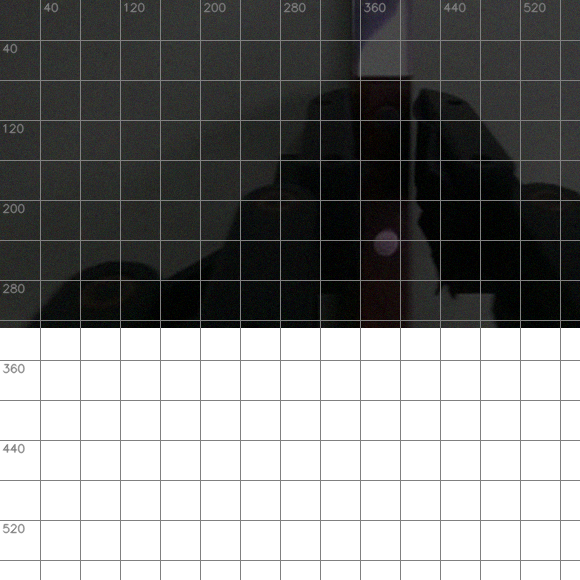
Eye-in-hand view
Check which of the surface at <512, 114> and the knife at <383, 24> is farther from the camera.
It would be the surface at <512, 114>.
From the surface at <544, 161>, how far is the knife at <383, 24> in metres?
My estimate is 0.070 m.
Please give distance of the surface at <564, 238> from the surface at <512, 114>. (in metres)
That's roughly 0.068 m.
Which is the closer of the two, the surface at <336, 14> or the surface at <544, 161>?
That would be the surface at <336, 14>.
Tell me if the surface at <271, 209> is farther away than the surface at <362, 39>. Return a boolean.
False
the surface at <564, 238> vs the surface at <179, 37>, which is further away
The surface at <179, 37> is further.
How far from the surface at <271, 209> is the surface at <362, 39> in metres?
They're about 0.043 m apart.
